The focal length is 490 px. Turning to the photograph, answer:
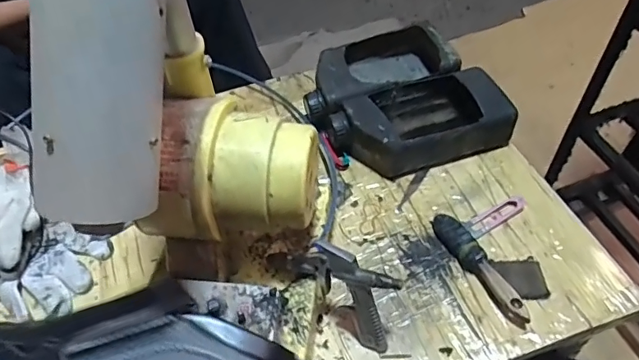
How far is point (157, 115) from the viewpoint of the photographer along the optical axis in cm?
26.6

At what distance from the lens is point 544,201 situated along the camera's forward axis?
1.962 feet

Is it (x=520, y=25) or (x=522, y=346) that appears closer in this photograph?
(x=522, y=346)

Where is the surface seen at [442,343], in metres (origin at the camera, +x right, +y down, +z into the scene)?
(0.123, 0.164, 0.487)

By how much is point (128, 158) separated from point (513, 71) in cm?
170.2

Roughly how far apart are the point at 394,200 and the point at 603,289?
243mm

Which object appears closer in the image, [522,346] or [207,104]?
[207,104]

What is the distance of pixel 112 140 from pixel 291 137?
171 millimetres

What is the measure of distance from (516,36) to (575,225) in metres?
1.282

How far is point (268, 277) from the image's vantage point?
481 millimetres

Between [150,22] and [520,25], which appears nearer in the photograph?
[150,22]

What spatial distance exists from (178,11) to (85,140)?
0.168 metres

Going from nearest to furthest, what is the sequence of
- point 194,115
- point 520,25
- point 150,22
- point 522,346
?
point 150,22
point 194,115
point 522,346
point 520,25

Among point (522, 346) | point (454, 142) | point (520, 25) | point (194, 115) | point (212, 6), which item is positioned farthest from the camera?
point (520, 25)

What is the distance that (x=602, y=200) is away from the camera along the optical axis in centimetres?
112.2

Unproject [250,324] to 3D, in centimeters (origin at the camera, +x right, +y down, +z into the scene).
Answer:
(-6.1, 12.8, 43.0)

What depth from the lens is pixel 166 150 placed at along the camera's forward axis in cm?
37.5

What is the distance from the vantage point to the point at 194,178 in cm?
37.4

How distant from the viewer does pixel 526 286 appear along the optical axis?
0.516m

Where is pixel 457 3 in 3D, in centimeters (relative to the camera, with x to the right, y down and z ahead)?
(55.1, -70.5, 194.1)

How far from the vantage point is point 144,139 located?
0.259 m

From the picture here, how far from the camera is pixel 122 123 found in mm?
248

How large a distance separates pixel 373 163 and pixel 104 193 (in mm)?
419
